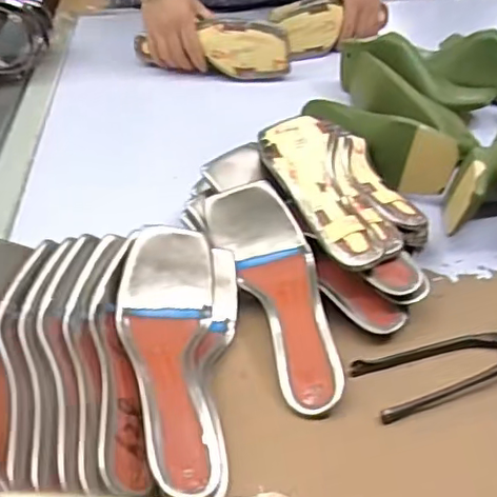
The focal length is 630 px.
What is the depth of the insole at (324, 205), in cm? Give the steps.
Edges: (284, 119), (356, 270)
Actual size ≈ 15.6 cm
Size in pixels = √((356 - 284)² + (270 - 119)²) = 167 px
Distance = focal length × actual size / size in pixels = 630 × 15.6 / 167 = 58.9 cm
